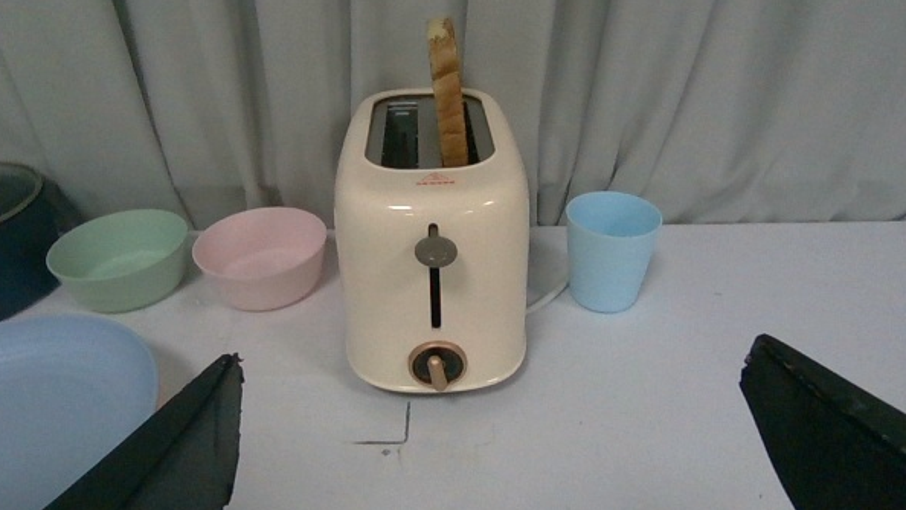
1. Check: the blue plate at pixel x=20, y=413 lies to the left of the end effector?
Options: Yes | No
Yes
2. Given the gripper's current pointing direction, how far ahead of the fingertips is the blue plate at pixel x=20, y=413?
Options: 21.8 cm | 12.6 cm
21.8 cm
